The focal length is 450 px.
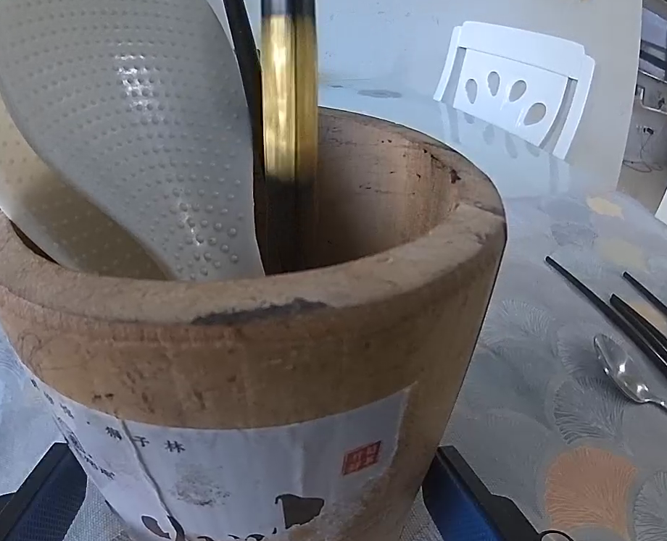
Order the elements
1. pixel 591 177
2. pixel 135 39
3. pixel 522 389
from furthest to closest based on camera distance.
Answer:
pixel 591 177 → pixel 522 389 → pixel 135 39

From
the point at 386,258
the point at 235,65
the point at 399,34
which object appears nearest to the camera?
the point at 386,258

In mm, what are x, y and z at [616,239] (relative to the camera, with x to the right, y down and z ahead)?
(247, -34, 329)

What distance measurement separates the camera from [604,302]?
25.0 centimetres

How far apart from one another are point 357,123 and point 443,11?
1.064 metres

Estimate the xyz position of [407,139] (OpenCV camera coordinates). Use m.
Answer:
(0.017, -0.029, 0.096)

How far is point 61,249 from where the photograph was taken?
6.0 centimetres

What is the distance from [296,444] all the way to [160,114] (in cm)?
6.3

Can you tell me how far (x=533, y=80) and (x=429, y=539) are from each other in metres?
0.750

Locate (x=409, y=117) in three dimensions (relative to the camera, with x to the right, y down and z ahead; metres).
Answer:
(0.120, -0.230, 0.641)

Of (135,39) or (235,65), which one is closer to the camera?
(135,39)

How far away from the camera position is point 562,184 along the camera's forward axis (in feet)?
1.459

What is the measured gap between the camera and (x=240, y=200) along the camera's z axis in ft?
0.298

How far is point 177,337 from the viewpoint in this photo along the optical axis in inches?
1.54

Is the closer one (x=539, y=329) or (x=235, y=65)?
(x=235, y=65)

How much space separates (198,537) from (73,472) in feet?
0.161

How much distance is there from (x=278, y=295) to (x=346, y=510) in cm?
4.4

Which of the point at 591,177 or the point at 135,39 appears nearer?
the point at 135,39

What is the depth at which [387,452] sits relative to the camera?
2.42 inches

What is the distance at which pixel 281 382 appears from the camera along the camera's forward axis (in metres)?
0.044

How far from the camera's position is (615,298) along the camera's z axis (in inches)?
9.94

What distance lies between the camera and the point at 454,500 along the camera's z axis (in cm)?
9.0
